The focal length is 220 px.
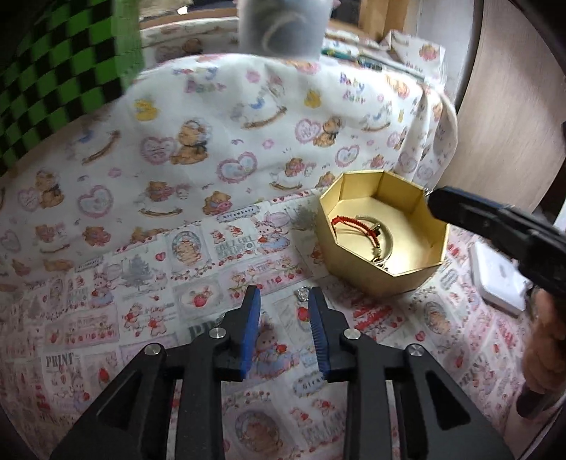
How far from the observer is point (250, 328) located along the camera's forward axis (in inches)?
3.42

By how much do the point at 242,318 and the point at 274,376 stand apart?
2.89 inches

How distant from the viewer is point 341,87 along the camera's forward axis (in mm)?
151

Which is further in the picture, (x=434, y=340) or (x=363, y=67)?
(x=363, y=67)

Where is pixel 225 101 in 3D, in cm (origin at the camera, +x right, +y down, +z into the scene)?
(-4.0, -9.6, 13.0)

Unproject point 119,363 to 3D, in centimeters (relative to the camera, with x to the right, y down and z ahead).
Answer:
(-12.6, 9.9, 11.2)

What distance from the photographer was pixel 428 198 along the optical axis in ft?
0.344

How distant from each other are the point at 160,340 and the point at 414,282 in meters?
0.207

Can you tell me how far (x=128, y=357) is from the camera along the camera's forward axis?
0.387 feet

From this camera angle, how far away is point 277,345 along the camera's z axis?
14.1 cm

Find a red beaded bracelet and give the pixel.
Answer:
[348,224]

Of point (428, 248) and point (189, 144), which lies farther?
point (428, 248)

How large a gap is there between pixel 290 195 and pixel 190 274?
0.134 metres

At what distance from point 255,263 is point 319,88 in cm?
15.9

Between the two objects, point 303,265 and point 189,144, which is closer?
point 189,144

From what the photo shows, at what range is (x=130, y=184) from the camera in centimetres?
14.1

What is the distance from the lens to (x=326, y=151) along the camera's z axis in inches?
8.47

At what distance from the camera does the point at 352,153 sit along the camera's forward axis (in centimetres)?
23.5
